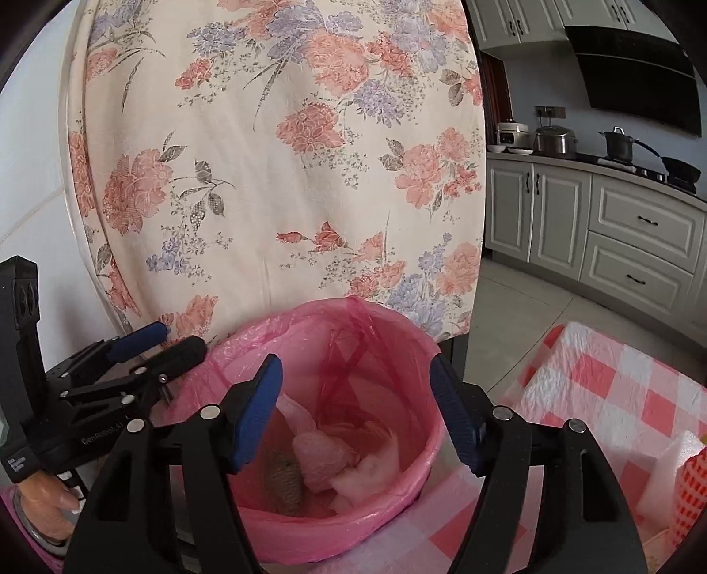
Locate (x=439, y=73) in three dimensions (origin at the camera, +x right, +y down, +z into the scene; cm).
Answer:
(15.3, -40.0, 36.1)

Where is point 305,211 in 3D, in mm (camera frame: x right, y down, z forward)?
(-67, -108, 352)

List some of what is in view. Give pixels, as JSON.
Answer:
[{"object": "bin", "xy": [411, 445]}]

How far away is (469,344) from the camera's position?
3.885 ft

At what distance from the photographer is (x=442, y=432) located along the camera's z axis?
0.149 metres

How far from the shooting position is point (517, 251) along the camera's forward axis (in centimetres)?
157.5

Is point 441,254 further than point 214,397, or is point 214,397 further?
point 441,254

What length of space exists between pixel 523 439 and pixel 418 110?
1.500ft

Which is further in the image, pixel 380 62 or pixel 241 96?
pixel 380 62

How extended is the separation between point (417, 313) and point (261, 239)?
323mm

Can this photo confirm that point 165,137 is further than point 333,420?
No

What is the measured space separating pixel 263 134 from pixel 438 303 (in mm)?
444

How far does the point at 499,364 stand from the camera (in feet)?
3.414

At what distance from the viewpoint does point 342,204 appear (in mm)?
360

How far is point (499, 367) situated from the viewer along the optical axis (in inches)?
40.43

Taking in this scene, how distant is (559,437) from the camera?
6.3 centimetres

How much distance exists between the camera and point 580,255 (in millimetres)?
1154

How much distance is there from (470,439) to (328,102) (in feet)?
1.214
